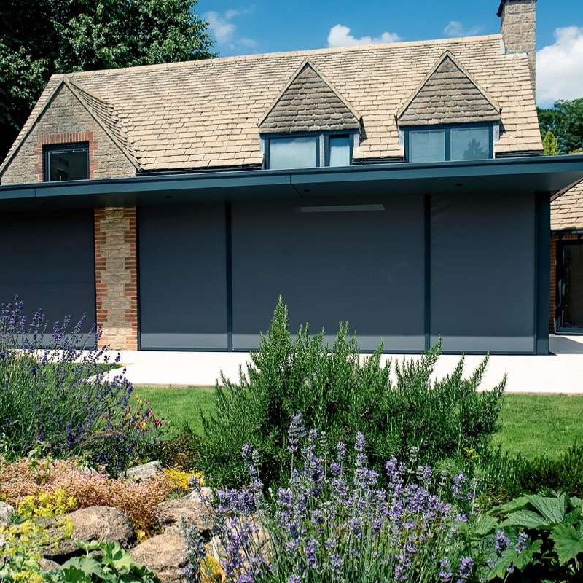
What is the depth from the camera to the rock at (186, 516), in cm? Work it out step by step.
Edge pixels: (156, 513), (210, 518)
True span across the line of sight ≈ 29.4 cm
Apparent span = √((210 - 156)² + (518 - 513)²) = 54 px
Focal length ≈ 600 px
Distance from the camera = focal length × true span / apparent span = 600 × 29.4 / 54 = 326.7 cm
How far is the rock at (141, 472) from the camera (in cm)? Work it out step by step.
Edge pixels: (126, 477), (161, 466)
True span across the line of sight ≈ 24.4 cm
Apparent span = √((161 - 126)² + (477 - 466)²) = 37 px
Distance from the camera = focal length × true span / apparent span = 600 × 24.4 / 37 = 395.7 cm
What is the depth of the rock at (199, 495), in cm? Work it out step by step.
Edge pixels: (187, 495), (213, 494)
True span across the line of sight ≈ 15.1 cm
Apparent span = √((213 - 187)² + (495 - 494)²) = 26 px
Distance from the camera = focal length × true span / apparent span = 600 × 15.1 / 26 = 348.5 cm
